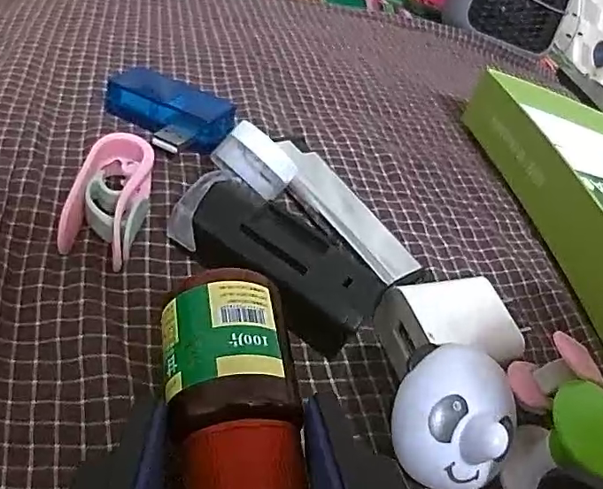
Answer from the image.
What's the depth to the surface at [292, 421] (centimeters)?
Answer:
11.0
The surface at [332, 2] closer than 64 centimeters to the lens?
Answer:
Yes.
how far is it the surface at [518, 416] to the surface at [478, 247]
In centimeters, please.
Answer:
7.9
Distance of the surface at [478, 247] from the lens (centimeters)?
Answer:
22.2
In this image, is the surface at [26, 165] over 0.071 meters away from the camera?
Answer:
Yes.
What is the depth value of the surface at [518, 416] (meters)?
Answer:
0.165
